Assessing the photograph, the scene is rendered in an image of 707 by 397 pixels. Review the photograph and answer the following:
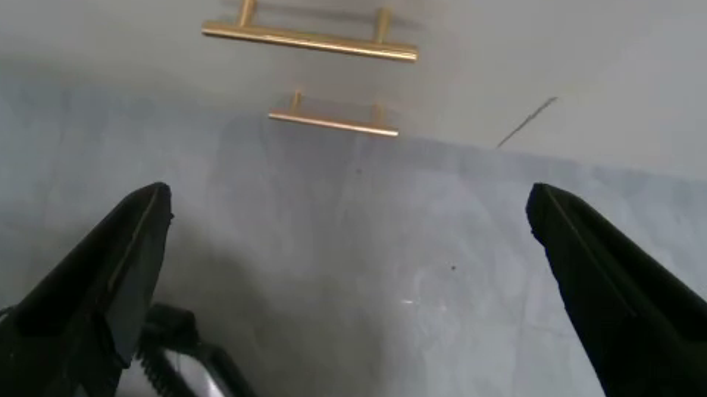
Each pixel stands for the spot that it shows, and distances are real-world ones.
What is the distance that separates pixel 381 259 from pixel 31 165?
1.830 ft

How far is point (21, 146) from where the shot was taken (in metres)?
0.712

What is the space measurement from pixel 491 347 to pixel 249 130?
1.497ft

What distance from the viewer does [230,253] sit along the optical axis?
2.239 feet

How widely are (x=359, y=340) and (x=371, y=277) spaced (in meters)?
0.090

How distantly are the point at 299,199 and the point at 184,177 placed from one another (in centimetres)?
17.5

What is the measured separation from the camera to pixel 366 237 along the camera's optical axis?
677 millimetres

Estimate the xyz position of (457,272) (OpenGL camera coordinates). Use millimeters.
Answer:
(141, -102, -671)

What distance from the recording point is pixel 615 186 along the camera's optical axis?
0.675 metres

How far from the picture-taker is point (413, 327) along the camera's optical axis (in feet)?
2.187

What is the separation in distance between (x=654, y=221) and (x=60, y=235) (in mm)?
853

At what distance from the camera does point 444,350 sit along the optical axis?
66.4 cm

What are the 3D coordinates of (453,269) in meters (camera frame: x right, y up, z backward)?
(0.135, -0.098, -0.671)

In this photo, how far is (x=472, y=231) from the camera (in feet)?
2.214

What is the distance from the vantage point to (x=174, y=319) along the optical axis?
1.677 feet

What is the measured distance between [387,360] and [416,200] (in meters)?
0.227

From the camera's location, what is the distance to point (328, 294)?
26.50 inches

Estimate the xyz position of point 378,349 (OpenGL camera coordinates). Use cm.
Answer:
(3.3, -21.0, -67.0)
